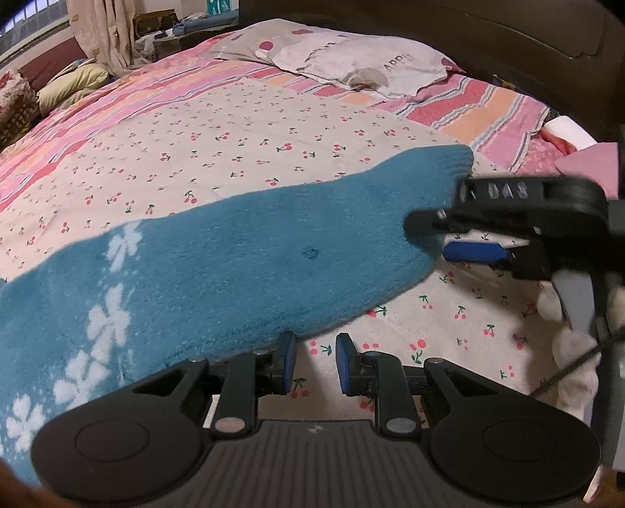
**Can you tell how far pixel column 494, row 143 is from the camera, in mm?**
It's 358 millimeters away.

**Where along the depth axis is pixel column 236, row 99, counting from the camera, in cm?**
Roughly 43.8 centimeters from the viewpoint.

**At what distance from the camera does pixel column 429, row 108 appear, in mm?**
Close to 416 millimeters.

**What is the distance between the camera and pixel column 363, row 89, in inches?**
It's roughly 18.5 inches from the lens.

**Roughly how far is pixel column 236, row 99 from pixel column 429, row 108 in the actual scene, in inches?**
About 13.3 inches apart.

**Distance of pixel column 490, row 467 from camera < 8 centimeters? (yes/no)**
yes

